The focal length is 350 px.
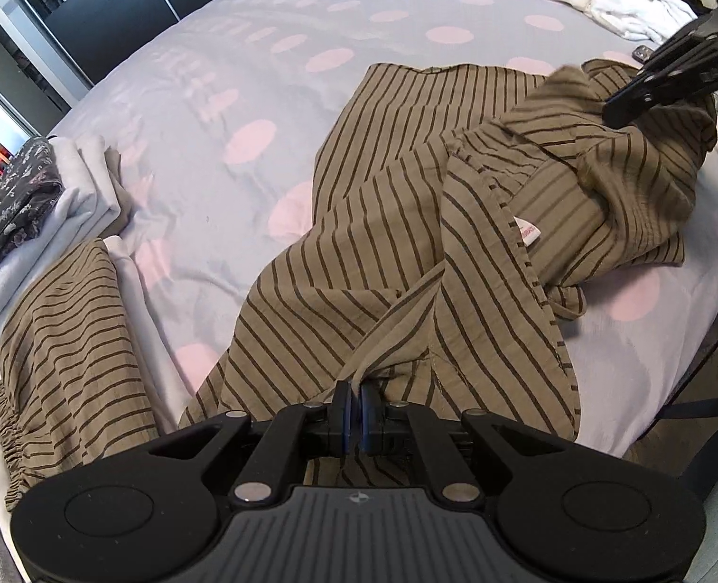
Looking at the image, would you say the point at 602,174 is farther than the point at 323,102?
No

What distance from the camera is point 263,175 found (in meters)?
0.305

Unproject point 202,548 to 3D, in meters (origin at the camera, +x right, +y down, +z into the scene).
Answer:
(-0.025, 0.040, 0.040)

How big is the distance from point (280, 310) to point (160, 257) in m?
0.176

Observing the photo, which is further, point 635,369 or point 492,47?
point 492,47

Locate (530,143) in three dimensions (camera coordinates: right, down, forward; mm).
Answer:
(115, -101, 203)

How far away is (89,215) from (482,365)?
38.5 centimetres

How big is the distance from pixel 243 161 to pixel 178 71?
421mm

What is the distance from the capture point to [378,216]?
20.9 centimetres

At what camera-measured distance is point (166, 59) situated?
0.579 m

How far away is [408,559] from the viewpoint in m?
0.041

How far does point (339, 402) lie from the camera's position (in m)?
0.112

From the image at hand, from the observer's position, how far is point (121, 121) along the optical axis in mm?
486

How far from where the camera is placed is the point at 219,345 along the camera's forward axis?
9.44 inches

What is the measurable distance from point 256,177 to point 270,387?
0.201 m

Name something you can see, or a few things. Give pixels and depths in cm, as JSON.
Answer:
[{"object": "striped garment", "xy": [379, 234], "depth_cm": 20.6}]

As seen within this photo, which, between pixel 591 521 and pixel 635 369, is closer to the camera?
pixel 591 521

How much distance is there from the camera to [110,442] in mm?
159
